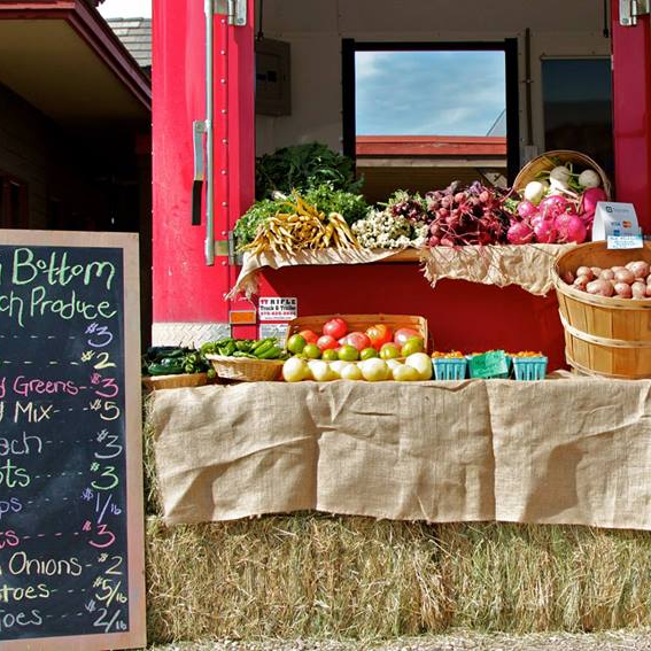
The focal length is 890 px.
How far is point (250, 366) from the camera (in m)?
3.916
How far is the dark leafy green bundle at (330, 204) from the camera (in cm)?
446.5
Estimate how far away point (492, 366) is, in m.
3.949
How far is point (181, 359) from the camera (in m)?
3.945
